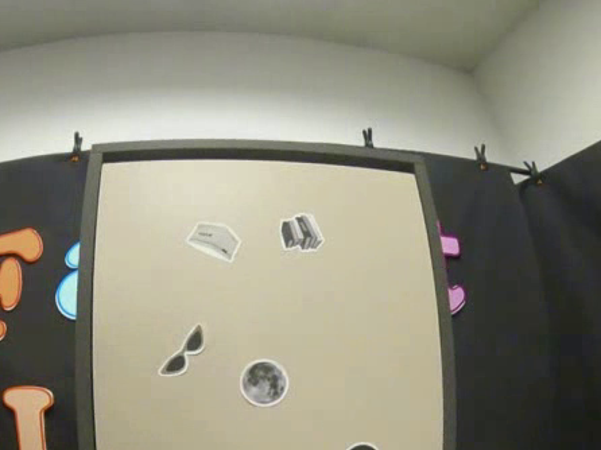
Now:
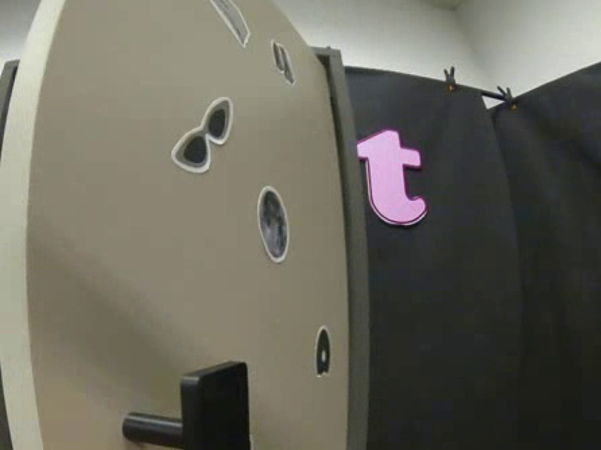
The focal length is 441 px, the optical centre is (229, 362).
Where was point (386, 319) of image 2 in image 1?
hidden
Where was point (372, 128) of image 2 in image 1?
hidden
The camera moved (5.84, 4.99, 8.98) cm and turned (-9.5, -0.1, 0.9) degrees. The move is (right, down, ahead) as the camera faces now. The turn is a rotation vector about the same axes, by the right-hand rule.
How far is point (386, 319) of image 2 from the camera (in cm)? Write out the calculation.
Match in image 1: hidden, so can't triangulate
Depth by eye ≈ 93.0 cm
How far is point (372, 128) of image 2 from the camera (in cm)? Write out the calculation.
Match in image 1: hidden, so can't triangulate
Depth by eye ≈ 87.8 cm
